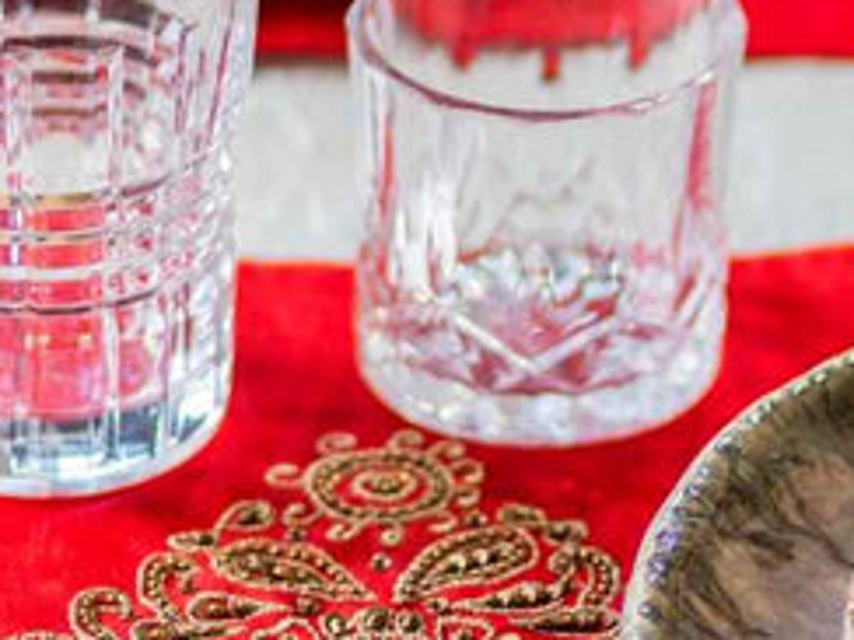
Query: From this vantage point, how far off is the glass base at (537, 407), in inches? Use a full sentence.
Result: Looking through the camera, the glass base at (537, 407) is about 42.6 inches away.
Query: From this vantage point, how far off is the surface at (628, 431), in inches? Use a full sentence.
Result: Looking through the camera, the surface at (628, 431) is about 42.5 inches away.
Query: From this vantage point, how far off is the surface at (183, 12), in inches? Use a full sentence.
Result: Looking through the camera, the surface at (183, 12) is about 40.8 inches away.
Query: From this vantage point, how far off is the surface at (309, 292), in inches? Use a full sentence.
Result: Looking through the camera, the surface at (309, 292) is about 44.3 inches away.
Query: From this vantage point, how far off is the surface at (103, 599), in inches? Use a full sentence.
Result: Looking through the camera, the surface at (103, 599) is about 40.1 inches away.
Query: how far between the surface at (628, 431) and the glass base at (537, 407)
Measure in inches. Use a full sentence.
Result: Going straight from the surface at (628, 431) to the glass base at (537, 407) covers 0.8 inches.
